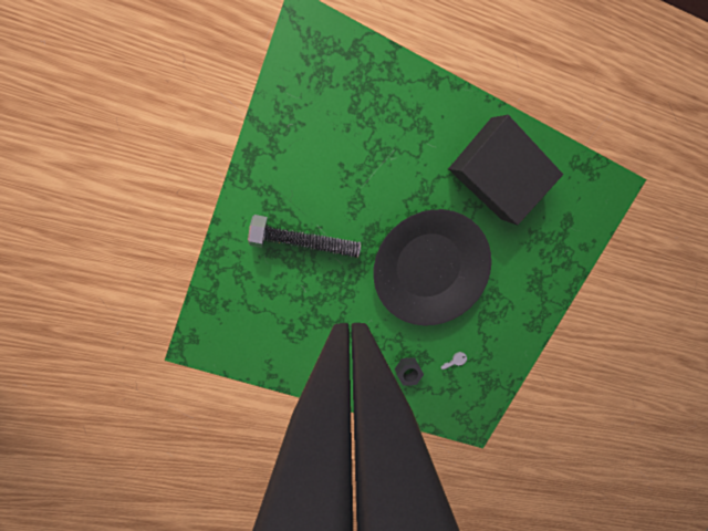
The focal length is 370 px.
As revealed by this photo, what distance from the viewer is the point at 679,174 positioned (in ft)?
1.56

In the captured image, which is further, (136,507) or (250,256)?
(136,507)

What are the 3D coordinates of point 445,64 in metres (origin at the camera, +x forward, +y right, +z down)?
(0.401, 0.099, -0.218)

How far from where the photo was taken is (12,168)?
37.8cm

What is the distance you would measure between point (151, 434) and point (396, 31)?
1.883 ft

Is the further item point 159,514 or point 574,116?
point 159,514

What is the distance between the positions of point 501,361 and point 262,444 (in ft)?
1.17

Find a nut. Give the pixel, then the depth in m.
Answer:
[412,376], 0.506 m

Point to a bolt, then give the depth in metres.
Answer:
(295, 237), 0.411 metres

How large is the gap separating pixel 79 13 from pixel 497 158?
0.43 meters

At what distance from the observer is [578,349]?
53.8 centimetres

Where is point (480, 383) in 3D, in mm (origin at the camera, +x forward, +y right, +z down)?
(534, 183, 171)

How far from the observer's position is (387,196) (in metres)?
0.43

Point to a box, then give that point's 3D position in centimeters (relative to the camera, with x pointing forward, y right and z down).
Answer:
(506, 169), at (40.3, 16.7, -10.5)

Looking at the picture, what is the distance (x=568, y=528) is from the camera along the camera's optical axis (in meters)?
0.65

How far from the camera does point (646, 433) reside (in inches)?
23.90

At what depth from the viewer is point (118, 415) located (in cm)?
47.6

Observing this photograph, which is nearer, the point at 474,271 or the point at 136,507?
the point at 474,271

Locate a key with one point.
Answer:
(456,360)

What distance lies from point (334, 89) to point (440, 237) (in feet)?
0.69

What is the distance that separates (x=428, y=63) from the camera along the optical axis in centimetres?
39.8

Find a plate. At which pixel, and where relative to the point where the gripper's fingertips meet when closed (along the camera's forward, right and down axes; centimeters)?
[431, 267], offset (29.7, 10.0, -2.7)
